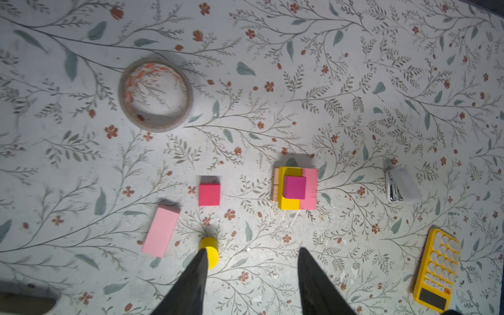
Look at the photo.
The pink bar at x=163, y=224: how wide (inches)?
Maybe 1.2 in.
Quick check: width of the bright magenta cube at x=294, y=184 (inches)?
It's about 1.3 in across.
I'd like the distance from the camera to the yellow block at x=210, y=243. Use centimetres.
Looks like 25.1 cm.
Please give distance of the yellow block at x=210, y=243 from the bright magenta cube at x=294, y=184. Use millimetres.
Somewhere around 143 mm.
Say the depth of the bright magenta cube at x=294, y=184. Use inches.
Maybe 10.0 in.
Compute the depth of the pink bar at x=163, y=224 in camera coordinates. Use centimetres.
It's about 24.2 cm away.
